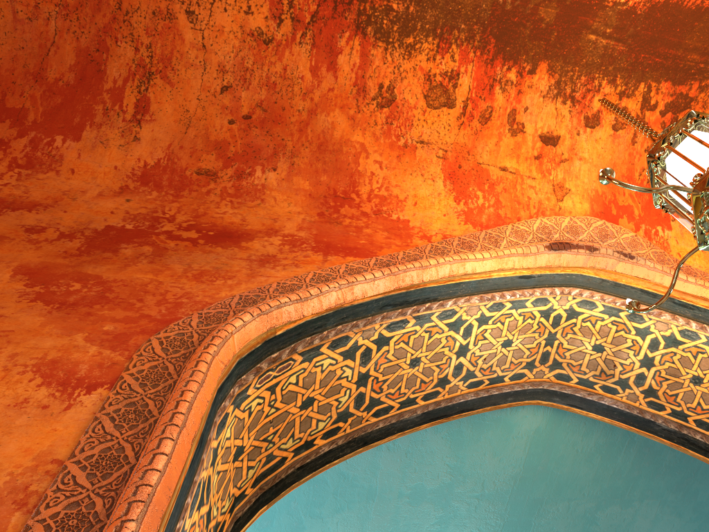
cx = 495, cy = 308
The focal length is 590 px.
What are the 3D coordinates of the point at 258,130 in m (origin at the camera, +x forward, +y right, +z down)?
(3.55, -1.45, -1.07)

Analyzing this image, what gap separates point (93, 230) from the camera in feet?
9.25

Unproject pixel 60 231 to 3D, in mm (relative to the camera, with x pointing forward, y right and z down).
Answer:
(2749, -2039, -357)

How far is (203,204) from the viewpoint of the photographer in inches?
127

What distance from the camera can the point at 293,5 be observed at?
139 inches

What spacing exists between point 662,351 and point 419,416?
1656 mm

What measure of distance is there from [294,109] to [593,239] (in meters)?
2.05

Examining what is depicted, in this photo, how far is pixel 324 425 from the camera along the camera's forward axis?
10.3ft

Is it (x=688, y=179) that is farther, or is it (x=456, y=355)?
(x=456, y=355)

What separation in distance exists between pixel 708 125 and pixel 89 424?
2.48 m

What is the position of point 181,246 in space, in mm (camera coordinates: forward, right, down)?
(2873, -1539, -302)

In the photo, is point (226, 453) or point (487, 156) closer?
point (226, 453)

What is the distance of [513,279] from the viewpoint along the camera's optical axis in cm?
357

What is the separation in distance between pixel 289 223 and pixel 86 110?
1.31 m

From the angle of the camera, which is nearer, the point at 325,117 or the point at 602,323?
the point at 325,117

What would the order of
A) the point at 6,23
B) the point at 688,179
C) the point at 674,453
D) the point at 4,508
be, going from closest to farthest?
the point at 4,508, the point at 688,179, the point at 6,23, the point at 674,453

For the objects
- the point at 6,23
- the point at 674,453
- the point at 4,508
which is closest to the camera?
the point at 4,508

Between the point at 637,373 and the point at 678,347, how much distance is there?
0.34 meters

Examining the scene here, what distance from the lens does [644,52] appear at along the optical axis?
3966 mm

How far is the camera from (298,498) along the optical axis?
4.47 meters

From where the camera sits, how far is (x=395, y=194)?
3636 mm

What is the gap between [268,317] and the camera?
2441 mm

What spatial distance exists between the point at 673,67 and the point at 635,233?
46.8 inches
